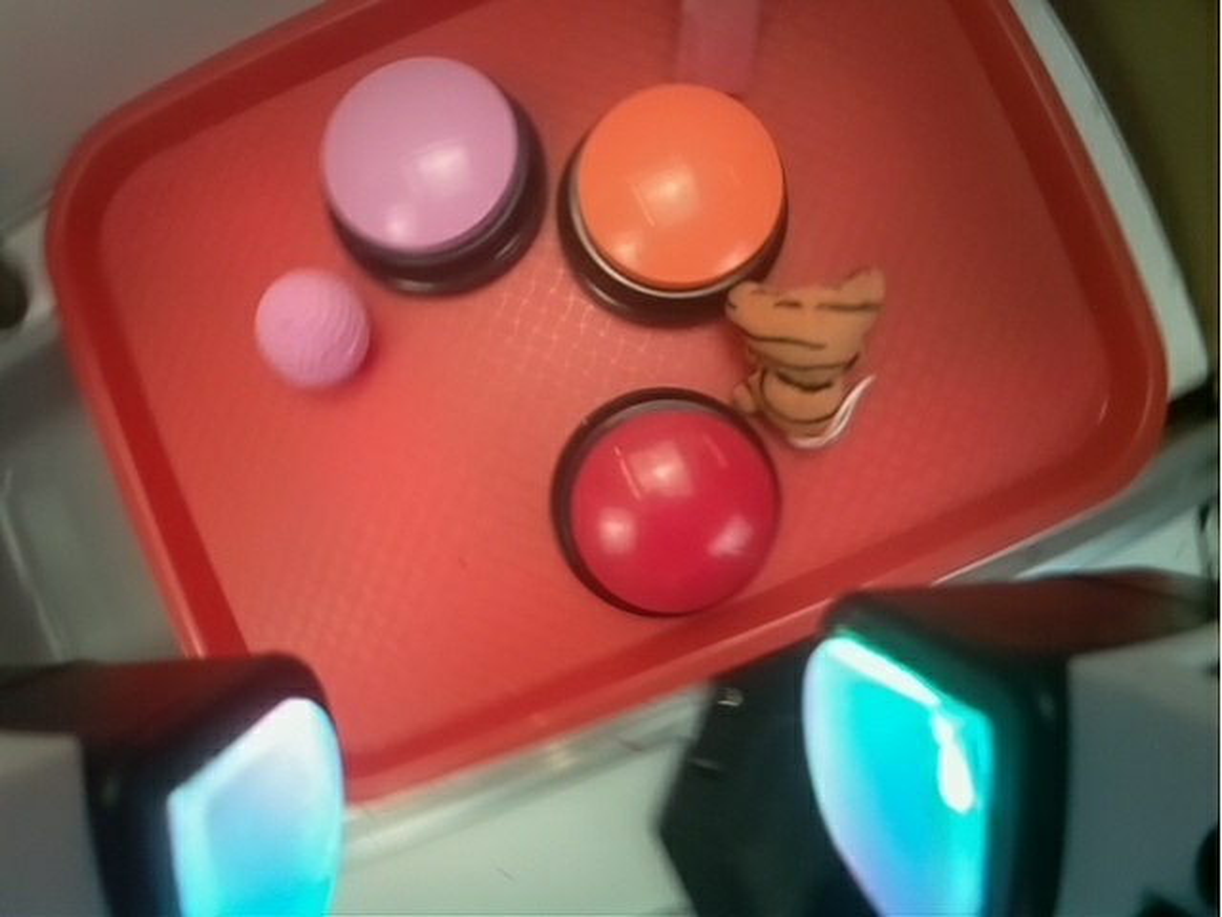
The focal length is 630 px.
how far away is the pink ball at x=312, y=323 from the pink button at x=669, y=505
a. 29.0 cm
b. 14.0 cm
b. 14.0 cm
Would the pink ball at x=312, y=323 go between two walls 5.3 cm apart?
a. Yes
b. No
a. Yes
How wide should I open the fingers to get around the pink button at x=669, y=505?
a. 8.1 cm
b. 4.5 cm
a. 8.1 cm
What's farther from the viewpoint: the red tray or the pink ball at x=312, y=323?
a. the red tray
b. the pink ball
a. the red tray
